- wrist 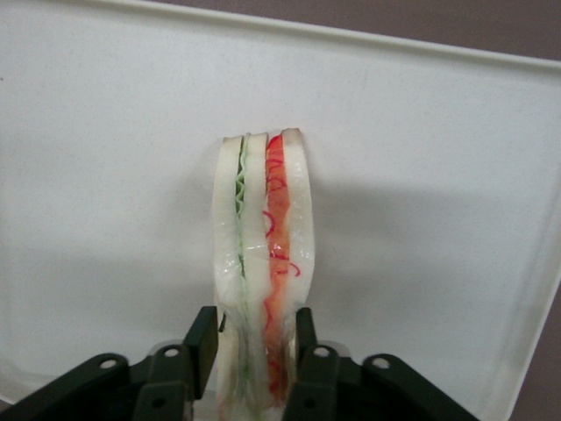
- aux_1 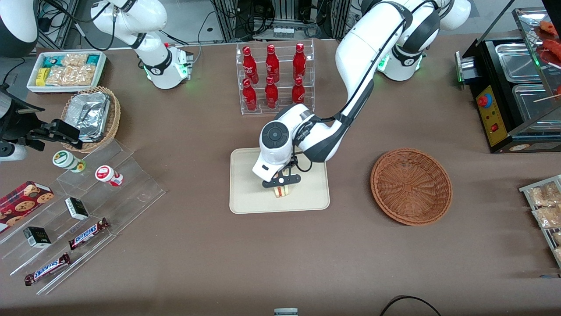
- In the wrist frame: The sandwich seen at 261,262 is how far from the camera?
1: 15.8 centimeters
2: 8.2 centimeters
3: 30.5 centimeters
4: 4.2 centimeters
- 1: 15.8 centimeters
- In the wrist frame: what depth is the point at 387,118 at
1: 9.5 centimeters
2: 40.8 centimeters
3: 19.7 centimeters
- 3: 19.7 centimeters
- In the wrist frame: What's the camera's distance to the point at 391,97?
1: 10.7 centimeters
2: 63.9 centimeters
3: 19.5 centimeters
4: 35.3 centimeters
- 3: 19.5 centimeters
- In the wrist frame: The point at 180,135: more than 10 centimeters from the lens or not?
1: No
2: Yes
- 2: Yes
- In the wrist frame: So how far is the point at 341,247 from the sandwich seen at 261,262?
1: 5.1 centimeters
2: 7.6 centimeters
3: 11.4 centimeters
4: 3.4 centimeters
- 2: 7.6 centimeters
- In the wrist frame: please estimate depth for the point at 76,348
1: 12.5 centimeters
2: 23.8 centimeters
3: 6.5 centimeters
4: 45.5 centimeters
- 2: 23.8 centimeters
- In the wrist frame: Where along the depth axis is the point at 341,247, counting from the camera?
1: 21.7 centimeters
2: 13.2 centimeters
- 1: 21.7 centimeters
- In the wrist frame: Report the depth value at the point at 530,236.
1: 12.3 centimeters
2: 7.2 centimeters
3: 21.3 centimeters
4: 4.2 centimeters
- 3: 21.3 centimeters
